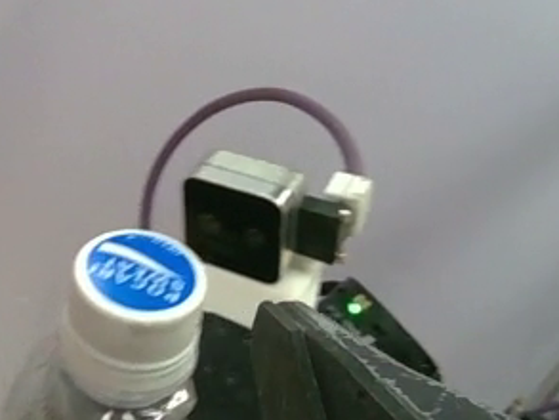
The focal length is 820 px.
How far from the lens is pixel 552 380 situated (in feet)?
2.634

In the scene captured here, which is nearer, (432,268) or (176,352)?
(176,352)

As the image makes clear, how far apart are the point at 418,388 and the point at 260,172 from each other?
195 millimetres

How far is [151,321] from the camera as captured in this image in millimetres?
188

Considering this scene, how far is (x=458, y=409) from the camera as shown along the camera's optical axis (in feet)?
0.355

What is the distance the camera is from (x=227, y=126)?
699mm

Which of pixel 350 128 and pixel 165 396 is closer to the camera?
pixel 165 396

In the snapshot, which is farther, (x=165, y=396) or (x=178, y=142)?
(x=178, y=142)

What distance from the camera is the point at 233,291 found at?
0.309 metres

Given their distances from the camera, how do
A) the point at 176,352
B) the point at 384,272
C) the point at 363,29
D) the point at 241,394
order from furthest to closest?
1. the point at 384,272
2. the point at 363,29
3. the point at 241,394
4. the point at 176,352

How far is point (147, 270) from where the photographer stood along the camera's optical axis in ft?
0.637

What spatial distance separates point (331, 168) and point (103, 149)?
193mm

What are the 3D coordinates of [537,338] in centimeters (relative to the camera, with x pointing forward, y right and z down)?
(79.6, 21.9, 11.3)

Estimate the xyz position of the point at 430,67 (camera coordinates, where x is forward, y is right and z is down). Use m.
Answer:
(0.705, 0.117, -0.116)

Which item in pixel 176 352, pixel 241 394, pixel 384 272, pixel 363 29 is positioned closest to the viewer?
pixel 176 352

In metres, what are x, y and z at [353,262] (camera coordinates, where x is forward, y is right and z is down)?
(0.753, 0.060, 0.045)

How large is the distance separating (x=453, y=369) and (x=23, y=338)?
392 mm

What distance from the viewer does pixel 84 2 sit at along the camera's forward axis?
25.60 inches

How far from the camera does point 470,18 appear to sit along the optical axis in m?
0.696

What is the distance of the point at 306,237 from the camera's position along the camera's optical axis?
307mm

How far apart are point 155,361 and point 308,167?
53.0 cm

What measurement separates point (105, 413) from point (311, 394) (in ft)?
0.298

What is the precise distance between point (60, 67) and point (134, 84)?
64 mm
